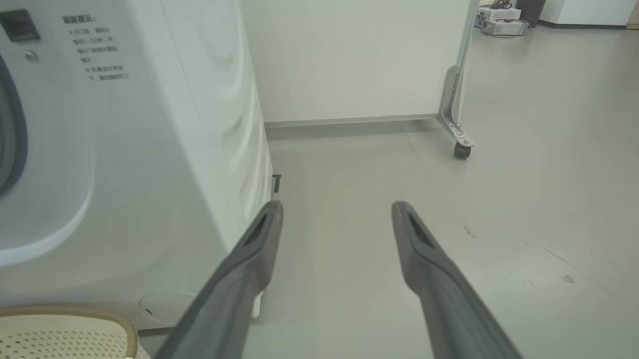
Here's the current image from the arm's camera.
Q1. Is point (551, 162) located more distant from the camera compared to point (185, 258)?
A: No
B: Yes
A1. B: Yes

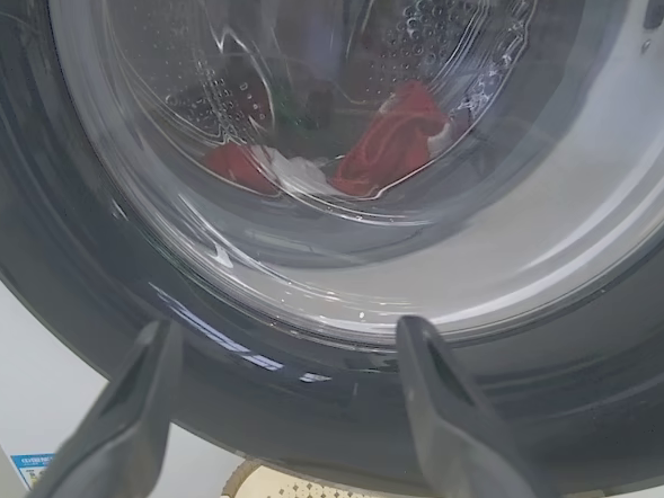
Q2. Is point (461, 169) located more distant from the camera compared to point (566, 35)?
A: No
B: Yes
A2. B: Yes

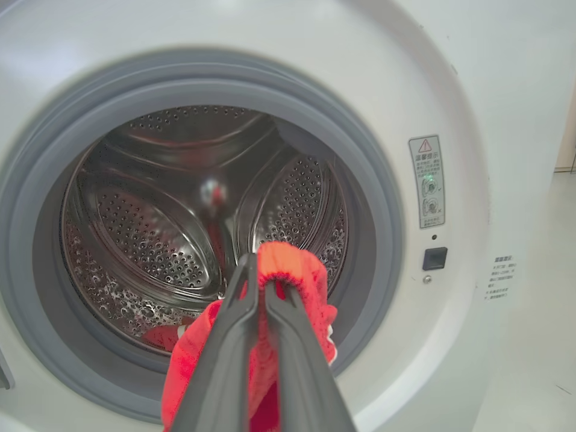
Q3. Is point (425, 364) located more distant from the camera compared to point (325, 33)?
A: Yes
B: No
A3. A: Yes

